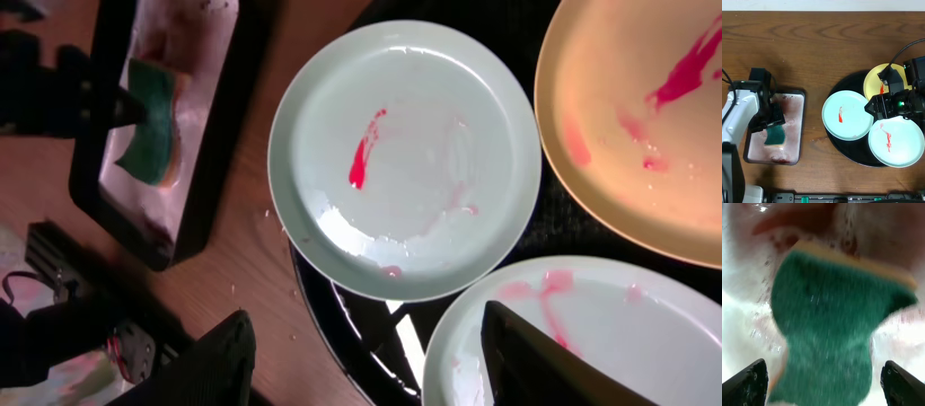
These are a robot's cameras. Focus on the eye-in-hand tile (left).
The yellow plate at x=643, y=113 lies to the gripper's right.
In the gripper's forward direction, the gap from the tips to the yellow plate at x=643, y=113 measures 0.126 metres.
